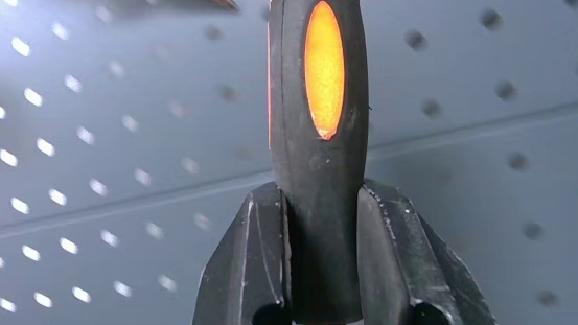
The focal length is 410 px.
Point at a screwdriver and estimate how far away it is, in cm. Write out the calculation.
Pixel: (321, 115)
Endpoints: (275, 175), (362, 174)
Apparent size = √((362 - 275)² + (175 - 174)²) = 87 px
True size ≈ 1.9 cm
Distance from the camera = focal length × true size / apparent size = 410 × 1.9 / 87 = 9.0 cm
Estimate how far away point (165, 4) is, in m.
0.163
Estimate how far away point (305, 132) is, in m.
0.087
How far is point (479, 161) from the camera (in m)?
0.142
